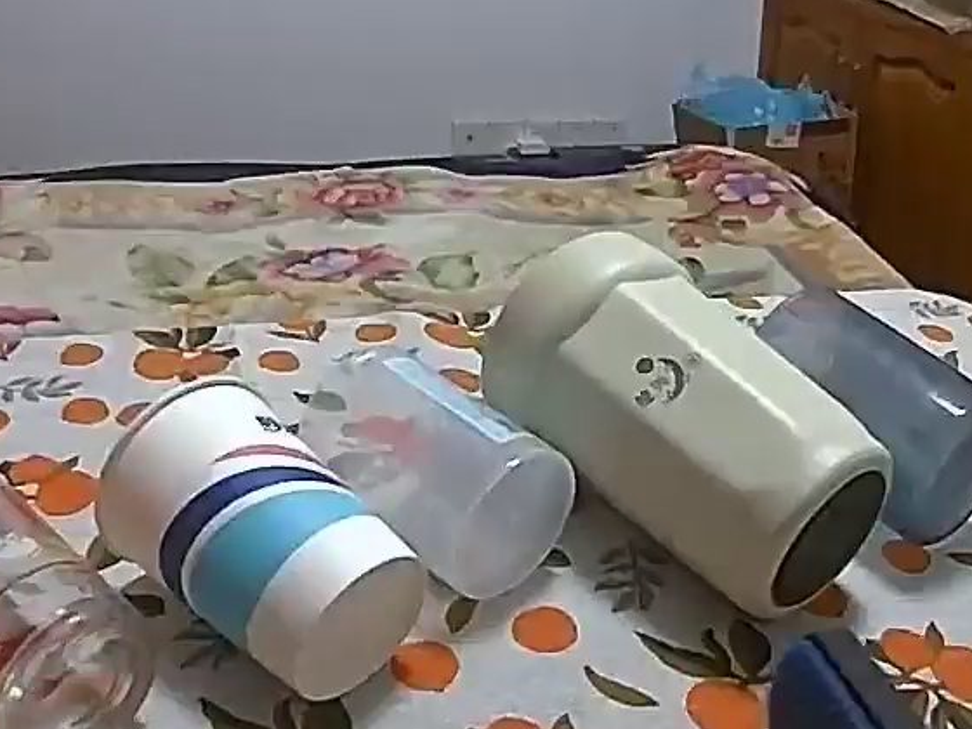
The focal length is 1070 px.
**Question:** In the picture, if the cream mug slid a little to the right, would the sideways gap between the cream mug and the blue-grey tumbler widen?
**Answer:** No

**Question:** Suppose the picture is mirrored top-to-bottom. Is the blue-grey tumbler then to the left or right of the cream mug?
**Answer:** Right

